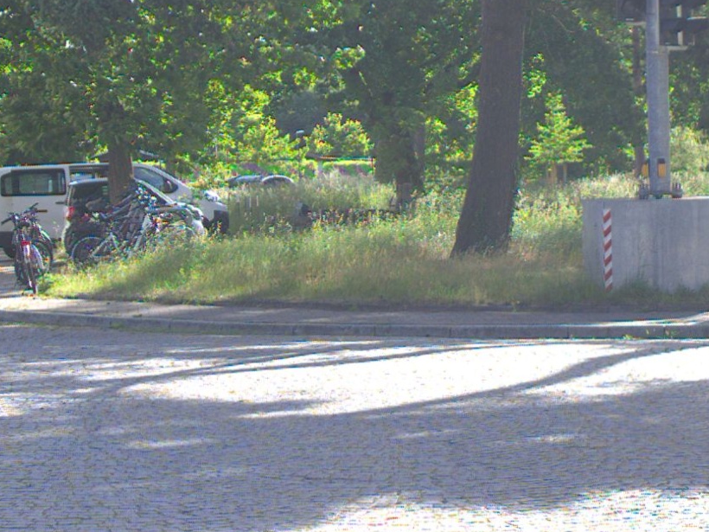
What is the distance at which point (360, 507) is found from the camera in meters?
13.2

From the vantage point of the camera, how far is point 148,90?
48.7 meters

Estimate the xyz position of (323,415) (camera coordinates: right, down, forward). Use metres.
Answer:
(-0.19, 0.91, 18.08)

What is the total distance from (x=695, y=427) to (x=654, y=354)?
5.92 meters

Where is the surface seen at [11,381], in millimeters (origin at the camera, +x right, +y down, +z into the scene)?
(-2469, 825, 21270)

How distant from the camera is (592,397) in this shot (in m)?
19.0

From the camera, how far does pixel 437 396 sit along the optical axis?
19277mm

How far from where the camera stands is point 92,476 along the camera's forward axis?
14.7 metres

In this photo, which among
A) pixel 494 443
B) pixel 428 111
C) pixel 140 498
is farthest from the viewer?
pixel 428 111

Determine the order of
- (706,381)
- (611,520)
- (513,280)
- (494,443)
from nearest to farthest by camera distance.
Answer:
(611,520) → (494,443) → (706,381) → (513,280)

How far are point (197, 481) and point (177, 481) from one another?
10 cm

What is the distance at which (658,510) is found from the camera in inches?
512

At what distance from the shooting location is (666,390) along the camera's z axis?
1962 centimetres

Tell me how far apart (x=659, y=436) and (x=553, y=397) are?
2.49 meters

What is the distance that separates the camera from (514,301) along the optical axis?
98.3 feet

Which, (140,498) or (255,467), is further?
(255,467)

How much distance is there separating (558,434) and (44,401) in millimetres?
4258

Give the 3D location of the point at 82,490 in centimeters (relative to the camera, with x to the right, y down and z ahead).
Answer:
(-128, 105, 1390)

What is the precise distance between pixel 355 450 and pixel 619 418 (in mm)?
2515

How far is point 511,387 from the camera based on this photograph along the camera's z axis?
1991cm

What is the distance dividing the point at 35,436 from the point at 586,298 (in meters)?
13.5

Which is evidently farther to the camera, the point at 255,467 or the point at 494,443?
the point at 494,443

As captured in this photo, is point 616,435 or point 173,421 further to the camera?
point 173,421
